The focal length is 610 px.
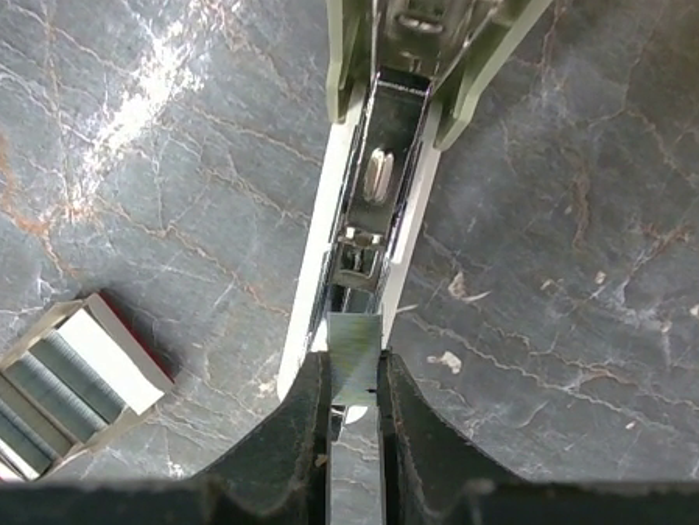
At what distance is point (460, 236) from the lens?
0.584 feet

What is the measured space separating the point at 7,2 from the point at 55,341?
100 mm

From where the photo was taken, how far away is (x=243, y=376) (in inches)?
7.76

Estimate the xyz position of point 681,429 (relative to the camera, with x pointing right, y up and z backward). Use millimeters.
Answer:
(108, -54, -192)

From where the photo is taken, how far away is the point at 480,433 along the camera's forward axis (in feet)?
0.649

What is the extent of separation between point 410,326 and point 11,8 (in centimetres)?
14.2

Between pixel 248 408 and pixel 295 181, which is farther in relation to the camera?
pixel 248 408

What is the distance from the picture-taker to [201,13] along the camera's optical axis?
16.4cm

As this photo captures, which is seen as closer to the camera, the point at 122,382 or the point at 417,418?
the point at 417,418

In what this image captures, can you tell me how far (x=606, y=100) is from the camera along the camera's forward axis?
0.537ft

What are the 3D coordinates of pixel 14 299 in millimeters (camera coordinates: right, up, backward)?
(-106, -12, -194)

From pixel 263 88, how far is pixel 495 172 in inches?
2.69

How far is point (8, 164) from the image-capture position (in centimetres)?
18.1

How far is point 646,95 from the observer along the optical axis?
16.3 cm

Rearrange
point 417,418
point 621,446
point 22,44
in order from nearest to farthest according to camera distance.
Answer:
point 417,418 → point 22,44 → point 621,446

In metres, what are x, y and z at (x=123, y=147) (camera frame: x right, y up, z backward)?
(-0.065, 0.033, -0.177)

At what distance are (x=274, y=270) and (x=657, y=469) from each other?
0.143 metres

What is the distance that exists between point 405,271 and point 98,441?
0.390 ft

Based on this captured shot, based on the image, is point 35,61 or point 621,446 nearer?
point 35,61

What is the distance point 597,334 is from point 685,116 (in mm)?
67

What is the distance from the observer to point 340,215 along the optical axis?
5.81 inches

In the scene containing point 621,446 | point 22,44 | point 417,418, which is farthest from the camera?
point 621,446

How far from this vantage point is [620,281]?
7.04 inches
